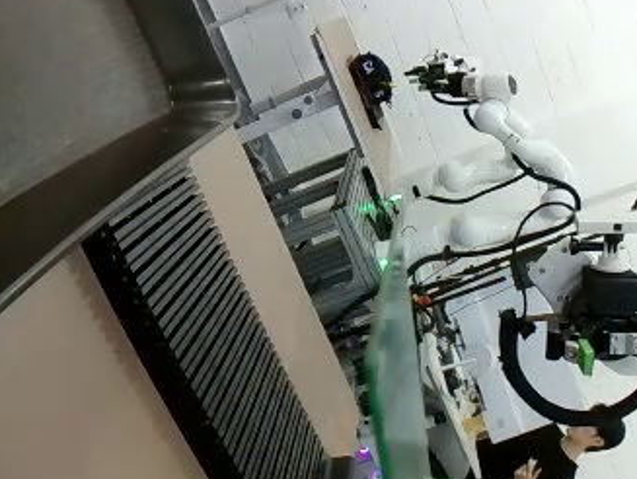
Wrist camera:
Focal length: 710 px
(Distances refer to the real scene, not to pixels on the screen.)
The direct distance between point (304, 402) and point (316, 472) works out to 4.2 in.
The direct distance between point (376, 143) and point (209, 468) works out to 81.6 in.
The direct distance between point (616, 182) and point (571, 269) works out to 143.1 in.
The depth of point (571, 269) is 28.0 in.
